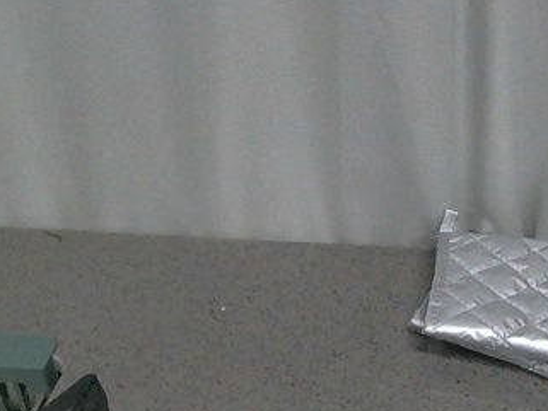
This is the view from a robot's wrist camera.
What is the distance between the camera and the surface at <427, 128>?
59.5 cm
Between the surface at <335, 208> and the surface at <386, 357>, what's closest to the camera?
The surface at <386, 357>
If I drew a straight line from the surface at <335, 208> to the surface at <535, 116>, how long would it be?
19.5 cm
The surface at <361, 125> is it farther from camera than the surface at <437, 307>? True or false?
True
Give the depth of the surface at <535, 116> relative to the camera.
58.1 cm
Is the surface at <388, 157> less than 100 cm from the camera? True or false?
True
